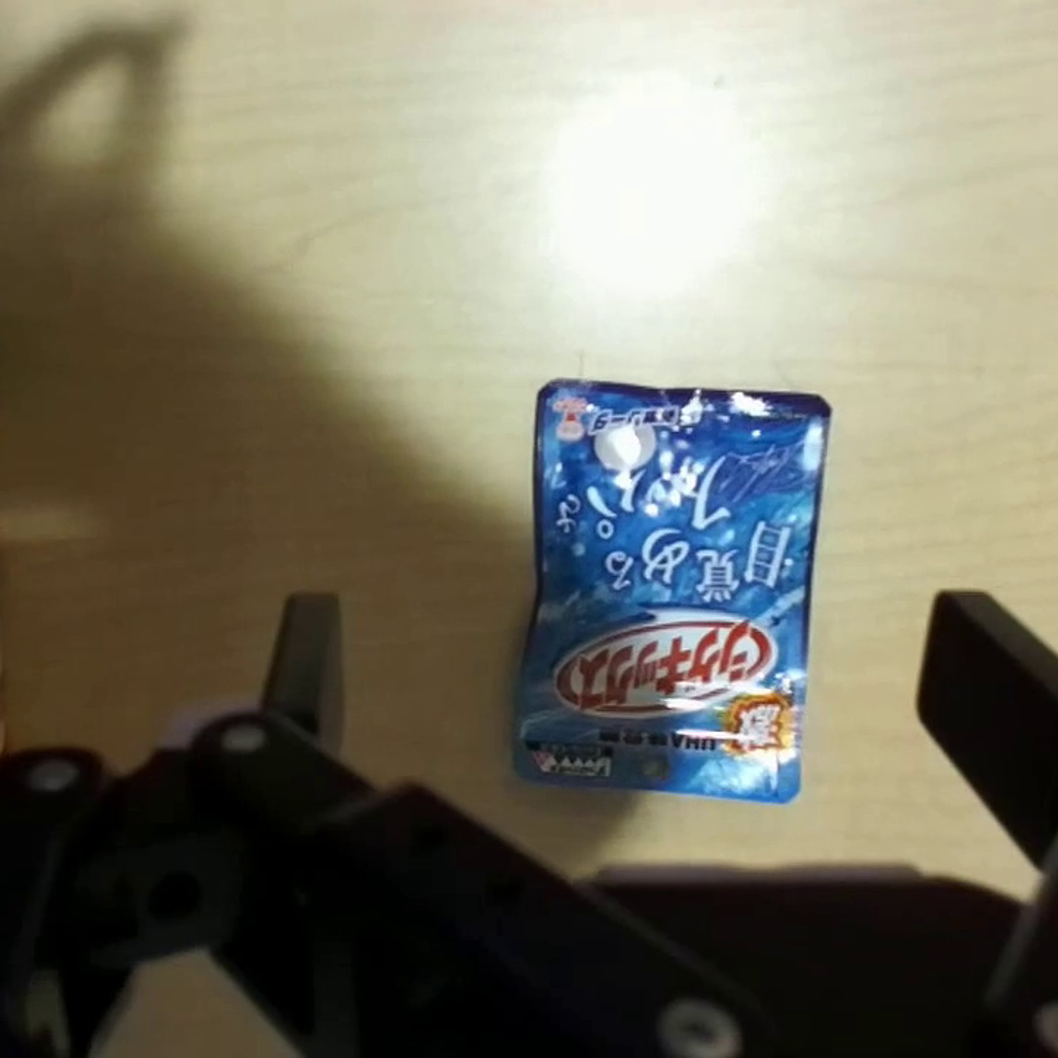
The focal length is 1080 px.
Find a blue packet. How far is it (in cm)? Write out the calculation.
Pixel: (676, 468)
Opposite edges: (655, 790), (684, 390)
Span in the image = √((684 - 655)² + (790 - 390)²) = 401 px
Real span ≈ 11.9 cm
Depth = focal length × real span / span in the image = 1080 × 11.9 / 401 = 32.0 cm
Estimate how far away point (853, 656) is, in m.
0.326
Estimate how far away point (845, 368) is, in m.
0.313
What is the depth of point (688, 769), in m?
0.321
